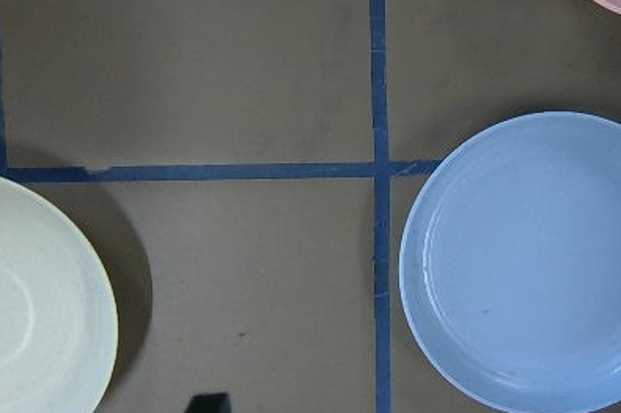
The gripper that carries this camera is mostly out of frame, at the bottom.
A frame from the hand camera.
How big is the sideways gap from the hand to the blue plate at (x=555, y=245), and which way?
Right by 0.095 m.
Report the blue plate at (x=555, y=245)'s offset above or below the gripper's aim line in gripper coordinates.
Down by 0.042 m.
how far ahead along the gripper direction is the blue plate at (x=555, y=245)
0.330 m.
